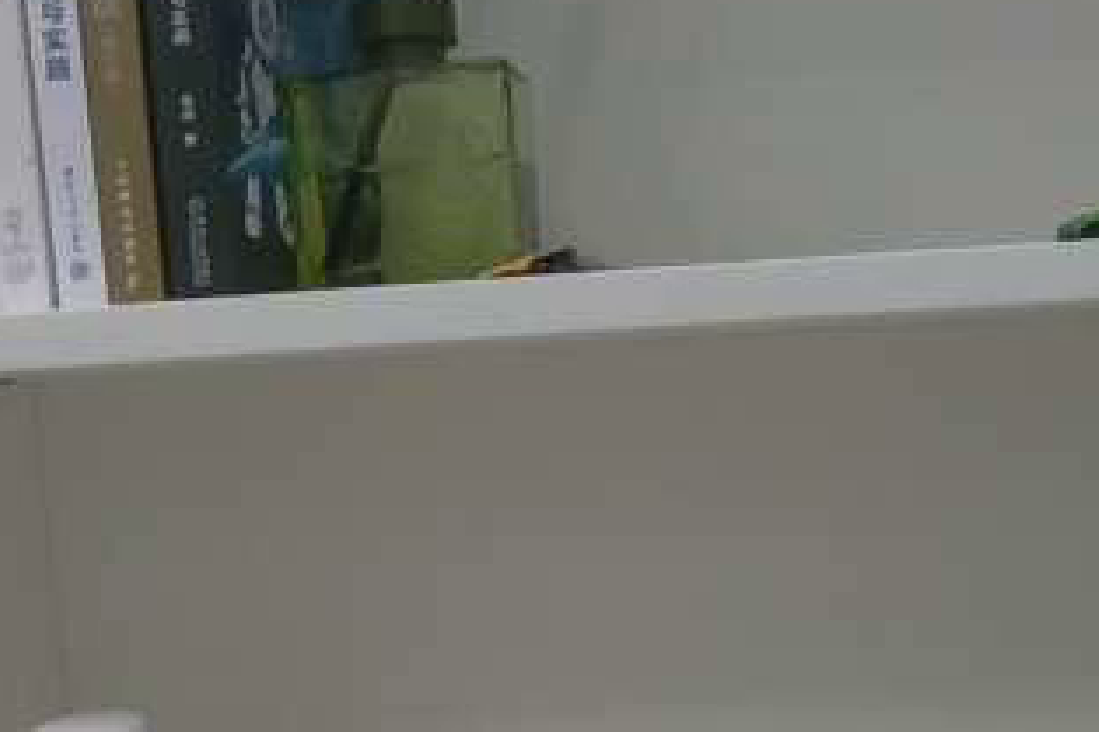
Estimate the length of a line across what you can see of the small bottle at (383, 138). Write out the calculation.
Actual size ≈ 9.3 cm
Opposite edges: (293, 144), (531, 130)
Size in pixels = √((531 − 293)² + (144 − 130)²) = 238 px
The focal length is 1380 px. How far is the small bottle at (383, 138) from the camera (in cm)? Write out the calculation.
Depth = focal length × actual size ÷ size in pixels = 1380 × 9.3 ÷ 238 = 53.9 cm
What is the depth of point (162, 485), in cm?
67.4
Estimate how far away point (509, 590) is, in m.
0.674
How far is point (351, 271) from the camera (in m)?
0.538
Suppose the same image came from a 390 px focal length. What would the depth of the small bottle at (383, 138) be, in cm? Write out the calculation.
Depth = focal length × actual size ÷ size in pixels = 390 × 9.3 ÷ 238 = 15.2 cm
